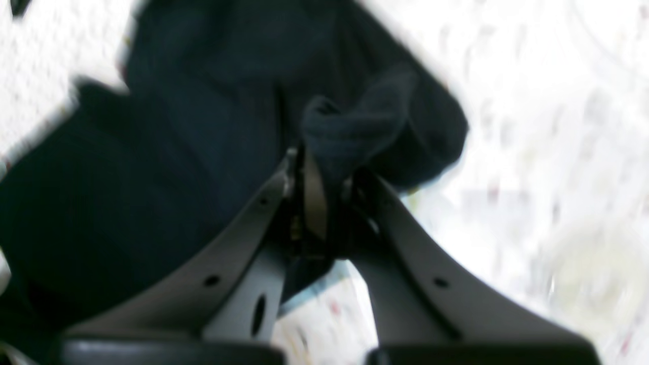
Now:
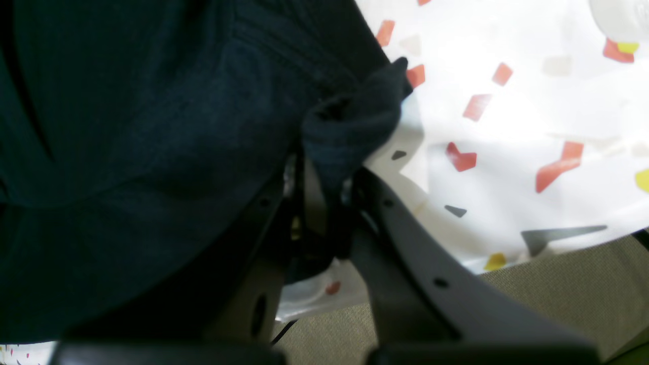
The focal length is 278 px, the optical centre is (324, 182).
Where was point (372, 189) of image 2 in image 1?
on the gripper
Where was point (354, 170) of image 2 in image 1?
on the gripper
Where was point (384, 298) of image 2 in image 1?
on the gripper
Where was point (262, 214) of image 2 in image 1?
on the gripper
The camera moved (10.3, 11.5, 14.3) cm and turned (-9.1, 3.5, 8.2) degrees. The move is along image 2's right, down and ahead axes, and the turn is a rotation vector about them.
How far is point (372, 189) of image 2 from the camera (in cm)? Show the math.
Match in image 1: it moves with the camera, so can't triangulate
Estimated depth ~ 9.1 cm
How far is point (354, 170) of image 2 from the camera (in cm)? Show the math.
Match in image 1: it moves with the camera, so can't triangulate
Estimated depth ~ 10.1 cm
